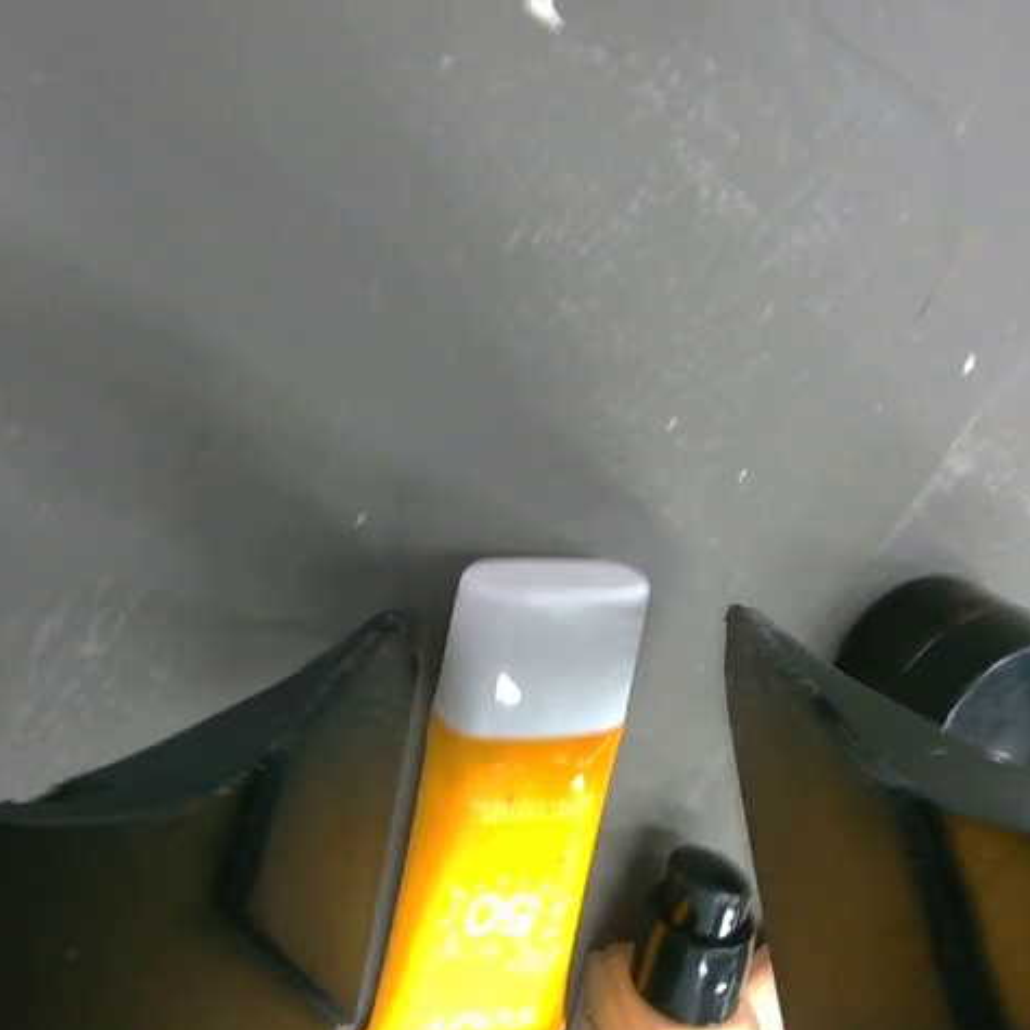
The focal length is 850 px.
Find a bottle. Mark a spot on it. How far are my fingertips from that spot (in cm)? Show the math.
Where the fingertips would meet: at (565, 631), depth ≈ 14.9 cm
Bottle: at (536, 677), depth ≈ 14.3 cm
Forward = object depth - fingertip depth = 14.3 - 14.9 = -0.6 cm
Right of the fingertips ≈ -0.5 cm
Down from the fingertips ≈ 0.7 cm
Distance = sqrt(forward^2 + right^2 + down^2) = sqrt((-0.6)^2 + (-0.5)^2 + 0.7^2) = 1.0 cm
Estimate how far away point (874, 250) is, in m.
0.156
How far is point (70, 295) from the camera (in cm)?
12.0
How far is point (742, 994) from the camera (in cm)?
17.8
